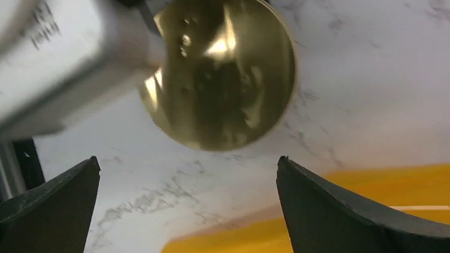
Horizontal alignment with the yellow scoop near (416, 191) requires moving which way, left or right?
right
